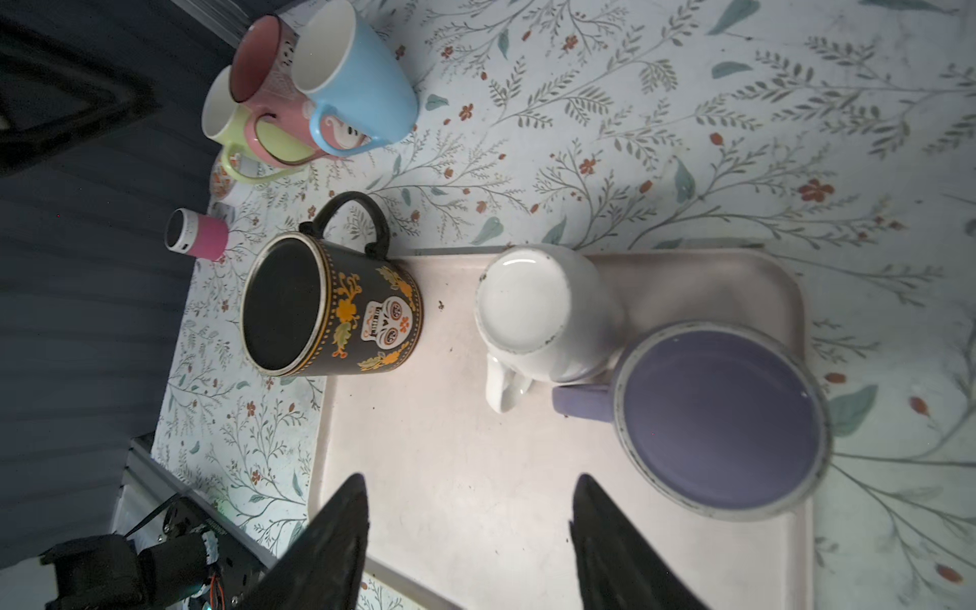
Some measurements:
Q: My fingers vs the black mug at [330, 306]: how far apart, left to right?
A: Left 3.7 in
Q: What's the approach distance from the fingertips to the white mug at [550, 318]?
A: 3.1 in
Q: Are the gripper and the white mug at [550, 318] aligned to within 0.66 in?
A: No
Q: Lateral offset direction of the purple mug at [713, 403] relative to the TCP: left or right?
A: Right
Q: The purple mug at [713, 403]: how far in front of the fingers, along the direction the hand points?
A: 1.8 in
